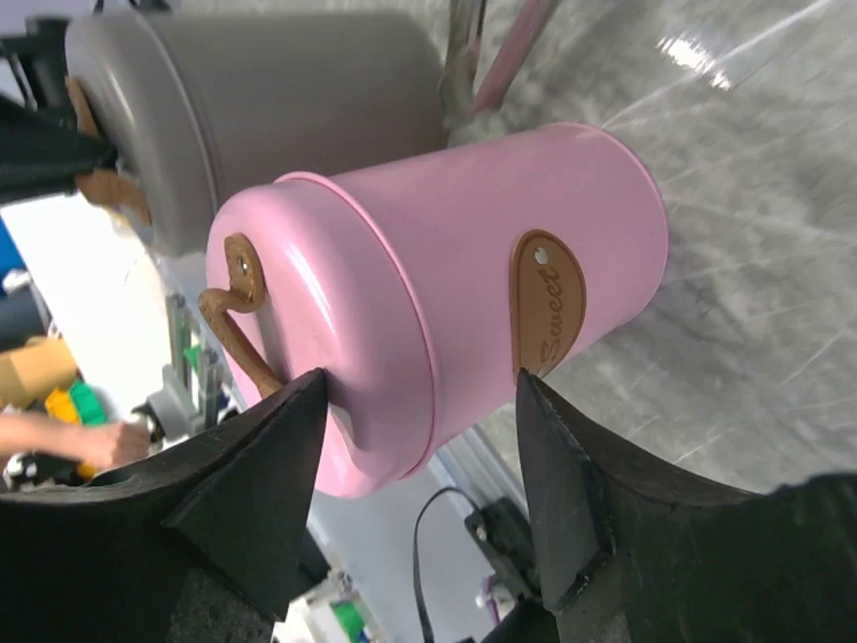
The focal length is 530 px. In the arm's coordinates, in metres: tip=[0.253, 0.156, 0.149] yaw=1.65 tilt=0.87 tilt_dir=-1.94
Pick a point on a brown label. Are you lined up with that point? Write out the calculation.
Brown label: at (551, 302)
Spot straight below the gripper: (419, 383)
Gap right in the picture ≈ 0.011 m
Gap up in the picture ≈ 0.014 m
Picture right, in the arm's axes = (cos(yaw), sin(yaw)) = (cos(1.65), sin(1.65)) = (-0.079, 0.997)
Picture up, in the arm's axes = (-sin(yaw), cos(yaw)) = (-0.997, -0.079)
Move = gap right × picture right + gap up × picture up = 0.011 × (-0.079, 0.997) + 0.014 × (-0.997, -0.079) = (-0.015, 0.010) m
New position = tip + move = (0.253, 0.156) + (-0.015, 0.010) = (0.238, 0.166) m
Distance to move = √((-0.015)² + 0.010²) = 0.018 m
Lined up (within 0.02 m)? 0.018 < 0.02, so yes
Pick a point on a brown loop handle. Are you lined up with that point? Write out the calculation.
Brown loop handle: at (232, 334)
Spot straight below the gripper: (419, 383)
Gap right in the picture ≈ -0.040 m
Gap up in the picture ≈ 0.013 m
Picture right, in the arm's axes = (cos(yaw), sin(yaw)) = (cos(1.65), sin(1.65)) = (-0.079, 0.997)
Picture up, in the arm's axes = (-sin(yaw), cos(yaw)) = (-0.997, -0.079)
Move = gap right × picture right + gap up × picture up = -0.040 × (-0.079, 0.997) + 0.013 × (-0.997, -0.079) = (-0.010, -0.041) m
New position = tip + move = (0.253, 0.156) + (-0.010, -0.041) = (0.243, 0.115) m
Distance to move = √((-0.010)² + (-0.041)²) = 0.042 m
Lined up (within 0.02 m)? 0.042 ≥ 0.02, so no
